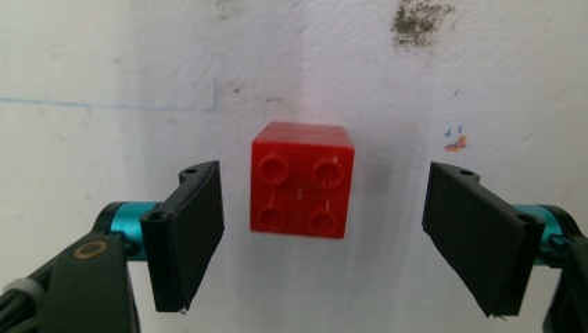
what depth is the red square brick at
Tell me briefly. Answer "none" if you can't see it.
Looks like 9.2cm.
